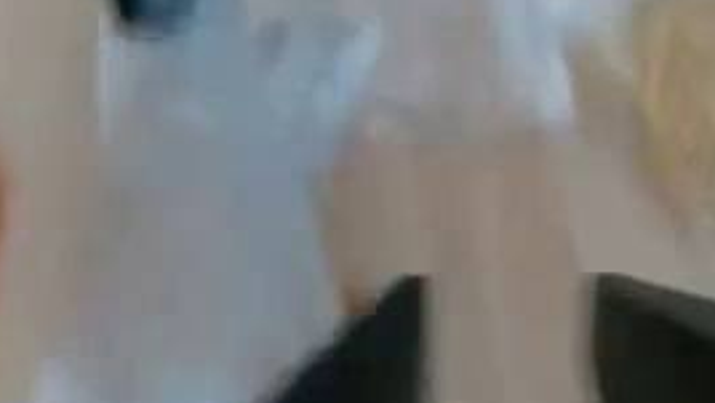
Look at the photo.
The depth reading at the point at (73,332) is 25.8 centimeters.
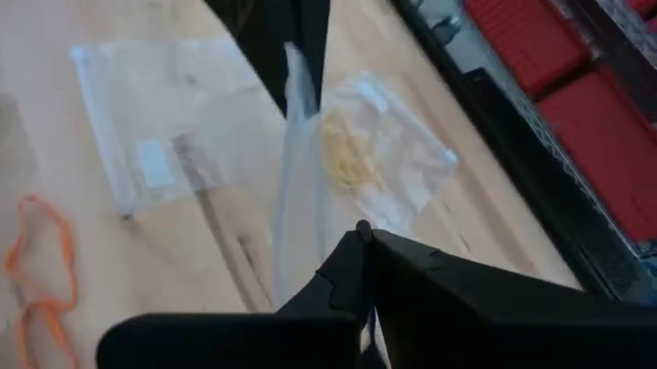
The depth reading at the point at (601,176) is 104.5 centimeters.
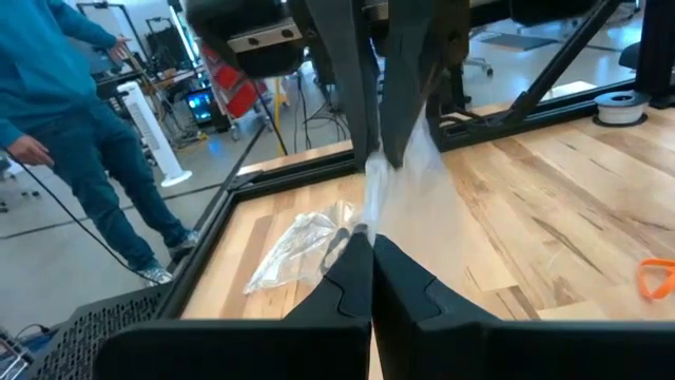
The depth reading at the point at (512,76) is 316.7 centimeters.
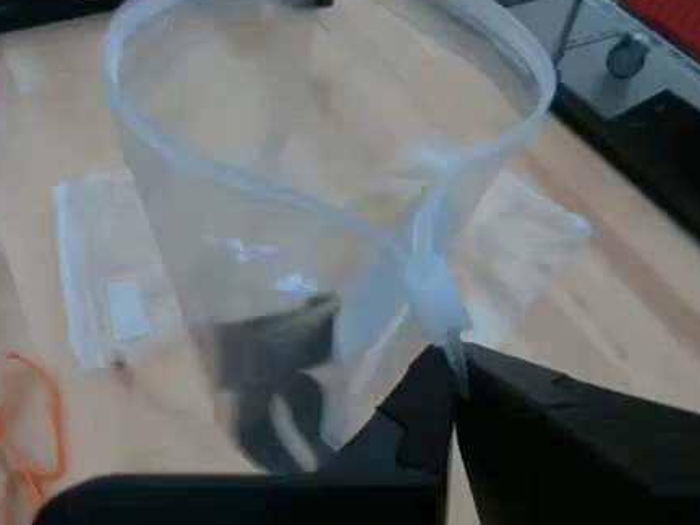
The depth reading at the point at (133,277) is 36.4 centimeters.
